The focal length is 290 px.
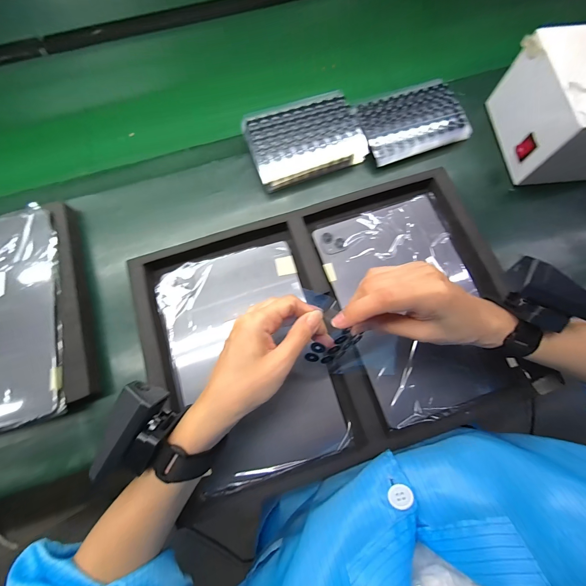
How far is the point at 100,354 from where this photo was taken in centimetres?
35.5

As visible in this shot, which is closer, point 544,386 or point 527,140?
point 544,386

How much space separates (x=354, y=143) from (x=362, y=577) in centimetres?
45.1

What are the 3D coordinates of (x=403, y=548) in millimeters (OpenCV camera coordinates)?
(71, 163, 182)

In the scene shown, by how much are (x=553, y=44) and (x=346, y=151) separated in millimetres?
263

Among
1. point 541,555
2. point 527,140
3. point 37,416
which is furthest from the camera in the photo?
point 527,140

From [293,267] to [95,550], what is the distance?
311 millimetres

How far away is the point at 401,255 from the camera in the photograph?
1.199 feet

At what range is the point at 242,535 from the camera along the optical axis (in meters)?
0.484

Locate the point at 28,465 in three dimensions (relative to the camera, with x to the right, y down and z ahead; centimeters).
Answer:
(-29.7, 19.4, 32.1)

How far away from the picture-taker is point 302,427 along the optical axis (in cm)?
32.5

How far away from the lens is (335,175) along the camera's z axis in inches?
17.45

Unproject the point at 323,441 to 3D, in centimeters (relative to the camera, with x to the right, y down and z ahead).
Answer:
(3.3, 16.4, 31.7)

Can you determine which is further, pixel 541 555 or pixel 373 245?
pixel 373 245

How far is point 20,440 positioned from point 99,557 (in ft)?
0.683

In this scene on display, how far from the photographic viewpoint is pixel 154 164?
0.436 metres

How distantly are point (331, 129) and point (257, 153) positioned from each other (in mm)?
110

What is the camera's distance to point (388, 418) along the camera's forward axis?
0.317 metres

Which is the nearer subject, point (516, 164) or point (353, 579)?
point (353, 579)

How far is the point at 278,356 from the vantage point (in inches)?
9.05

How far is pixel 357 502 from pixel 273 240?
290mm

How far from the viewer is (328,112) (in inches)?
15.86

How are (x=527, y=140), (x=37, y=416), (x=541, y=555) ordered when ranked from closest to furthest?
1. (x=541, y=555)
2. (x=37, y=416)
3. (x=527, y=140)
